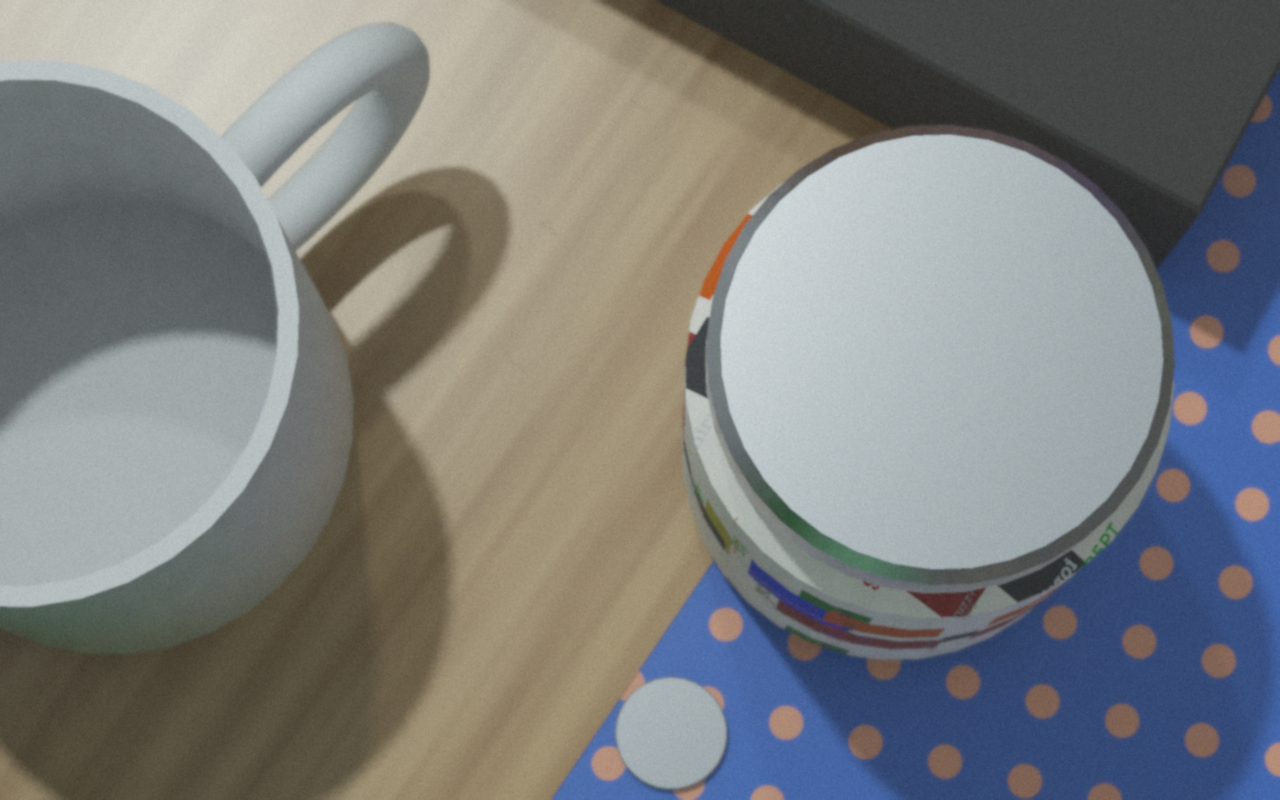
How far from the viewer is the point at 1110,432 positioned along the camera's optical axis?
1.399 ft

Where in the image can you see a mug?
(174,339)

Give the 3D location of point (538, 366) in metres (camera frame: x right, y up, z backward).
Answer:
(-0.018, 0.006, -0.530)

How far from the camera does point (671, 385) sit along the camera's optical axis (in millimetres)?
529

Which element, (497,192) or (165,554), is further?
(497,192)

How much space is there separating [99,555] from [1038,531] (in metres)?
0.177

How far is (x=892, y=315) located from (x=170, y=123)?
113 millimetres

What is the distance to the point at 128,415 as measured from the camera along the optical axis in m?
0.524

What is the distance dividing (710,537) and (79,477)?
4.36 inches

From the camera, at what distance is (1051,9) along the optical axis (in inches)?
19.35

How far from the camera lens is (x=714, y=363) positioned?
0.429m

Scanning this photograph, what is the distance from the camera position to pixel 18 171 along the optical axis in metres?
0.503

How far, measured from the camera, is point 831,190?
17.03 inches

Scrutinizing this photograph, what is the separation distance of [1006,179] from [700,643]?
123 millimetres

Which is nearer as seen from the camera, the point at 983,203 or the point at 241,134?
the point at 983,203

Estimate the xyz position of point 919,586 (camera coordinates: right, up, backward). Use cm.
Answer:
(3.9, -2.6, -42.9)

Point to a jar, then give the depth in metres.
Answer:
(923, 390), 0.428 metres

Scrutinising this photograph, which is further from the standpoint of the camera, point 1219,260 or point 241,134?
point 1219,260

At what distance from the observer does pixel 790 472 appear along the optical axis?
0.426 metres
